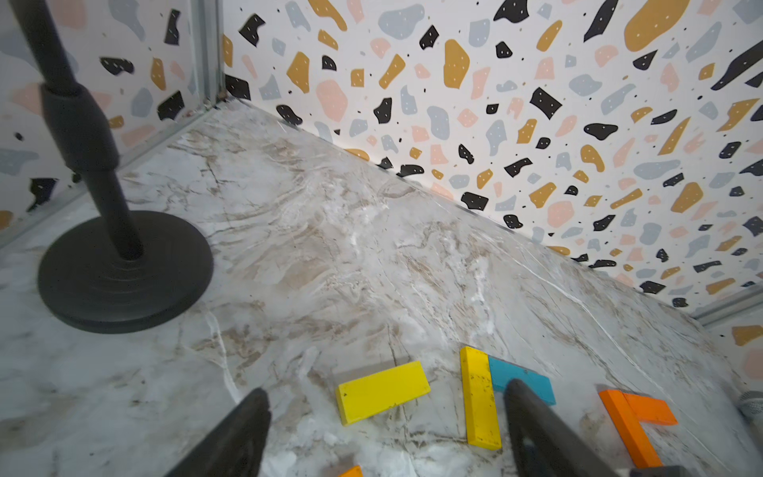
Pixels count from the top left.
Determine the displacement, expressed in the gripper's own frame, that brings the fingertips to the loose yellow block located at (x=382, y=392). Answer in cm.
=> right by 0.5 cm; down by 13.4 cm; forward by 10.0 cm
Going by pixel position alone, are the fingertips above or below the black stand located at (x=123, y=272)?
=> below
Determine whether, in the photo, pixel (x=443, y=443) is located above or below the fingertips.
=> below
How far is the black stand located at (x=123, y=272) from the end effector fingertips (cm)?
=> 24.3 cm
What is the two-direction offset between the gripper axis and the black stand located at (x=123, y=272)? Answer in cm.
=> left by 20.6 cm; down by 2.8 cm
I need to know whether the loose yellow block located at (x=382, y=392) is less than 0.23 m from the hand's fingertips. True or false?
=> true
